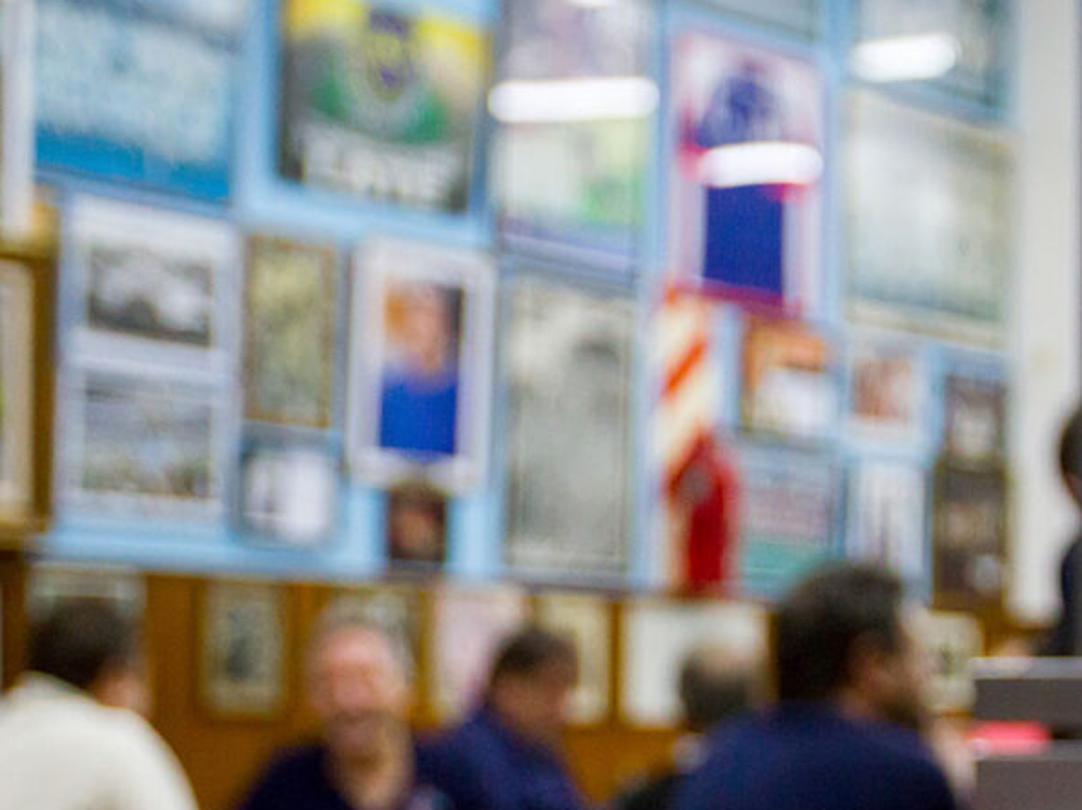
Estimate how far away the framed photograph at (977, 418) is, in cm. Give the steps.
Opposite edges: (973, 372), (973, 464)
Real size ≈ 36.4 cm
Size in the image = 464 - 372 = 92 px
Focal length ≈ 2090 px
Distance = focal length * real size / size in the image = 2090 * 36.4 / 92 = 826.9 cm
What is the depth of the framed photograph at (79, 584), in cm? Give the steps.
Opposite edges: (28, 587), (144, 596)
Real size ≈ 30.7 cm
Size in the image = sqrt((144 - 28)^2 + (596 - 587)^2) = 116 px
Distance = focal length * real size / size in the image = 2090 * 30.7 / 116 = 553.1 cm
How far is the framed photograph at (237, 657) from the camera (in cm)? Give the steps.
Opposite edges: (244, 581), (242, 717)
Real size ≈ 38.8 cm
Size in the image = sqrt((244 - 242)^2 + (717 - 581)^2) = 136 px
Distance = focal length * real size / size in the image = 2090 * 38.8 / 136 = 596.3 cm
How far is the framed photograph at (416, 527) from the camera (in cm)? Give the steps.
Opposite edges: (416, 481), (416, 572)
Real size ≈ 28.0 cm
Size in the image = 572 - 481 = 91 px
Distance = focal length * real size / size in the image = 2090 * 28.0 / 91 = 643.1 cm
